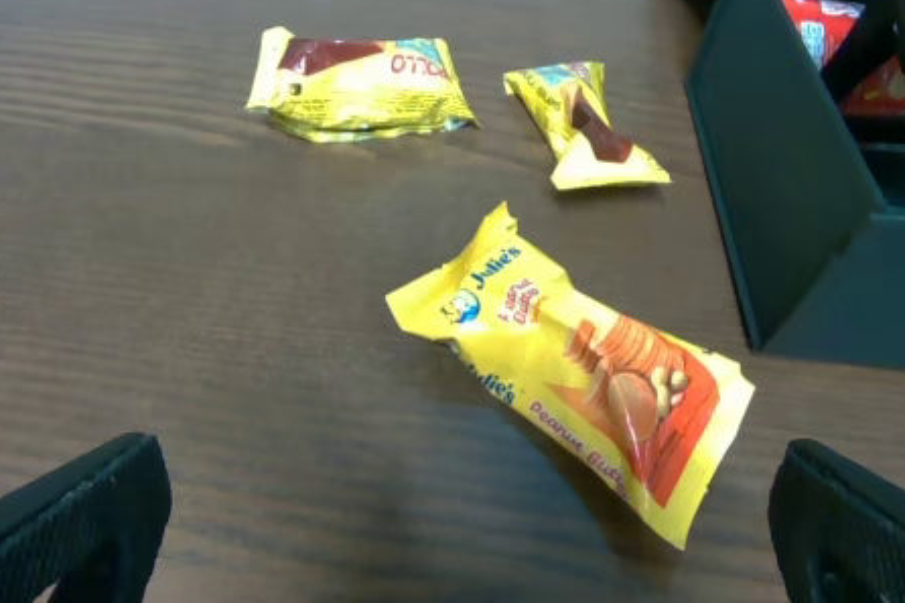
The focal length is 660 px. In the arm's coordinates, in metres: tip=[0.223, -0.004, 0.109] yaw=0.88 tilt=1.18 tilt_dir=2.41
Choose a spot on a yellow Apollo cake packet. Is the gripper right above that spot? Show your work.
Yellow Apollo cake packet: pixel (345, 88)
Spot straight below the gripper: below the picture
Error right in the picture ~ -0.046 m
Error up in the picture ~ 0.211 m
Picture right, in the arm's axes = (cos(yaw), sin(yaw)) = (cos(0.88), sin(0.88)) = (0.637, 0.771)
Picture up, in the arm's axes = (-sin(yaw), cos(yaw)) = (-0.771, 0.637)
Move = error right * picture right + error up * picture up = -0.046 * (0.637, 0.771) + 0.211 * (-0.771, 0.637) = (-0.192, 0.099) m
Goal = tip + move = (0.223, -0.004) + (-0.192, 0.099) = (0.031, 0.095) m
Length of the move = sqrt((-0.192)**2 + 0.099**2) = 0.216 m
Lined up (within 0.02 m)? 0.216 >= 0.02, so no
